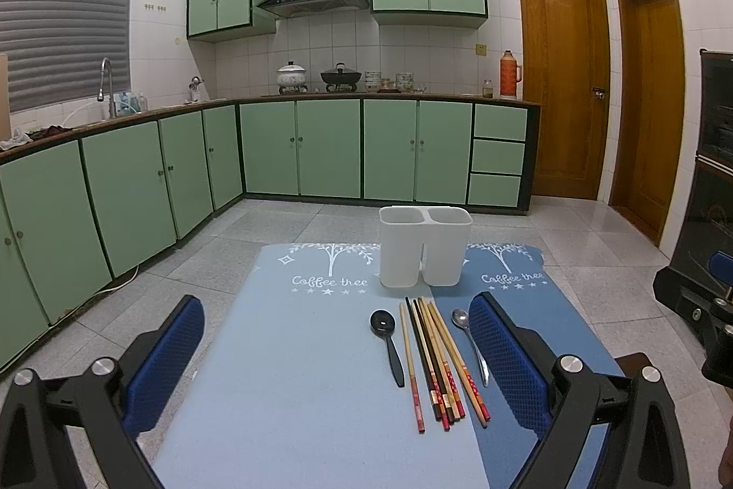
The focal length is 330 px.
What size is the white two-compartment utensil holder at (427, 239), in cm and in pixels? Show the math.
True span ≈ 13.3 cm
Opposite edges: (425, 206), (425, 282)
Apparent span = 282 - 206 = 76 px
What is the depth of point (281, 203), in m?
2.445
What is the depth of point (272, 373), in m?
0.368
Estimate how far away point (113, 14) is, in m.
1.554
